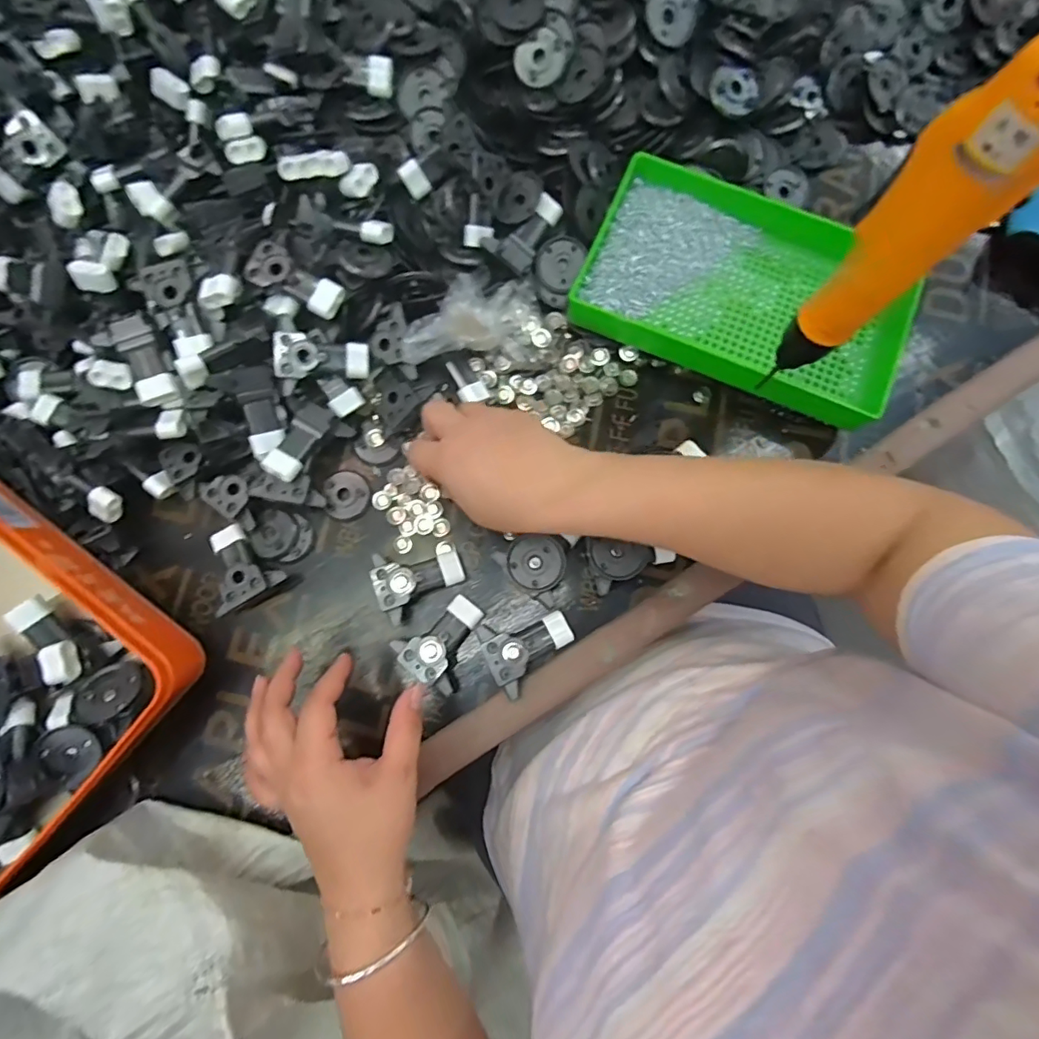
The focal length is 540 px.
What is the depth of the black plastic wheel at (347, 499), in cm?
43.6
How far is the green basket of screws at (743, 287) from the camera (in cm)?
42.5
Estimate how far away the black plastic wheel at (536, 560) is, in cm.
40.5
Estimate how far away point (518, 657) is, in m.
0.384
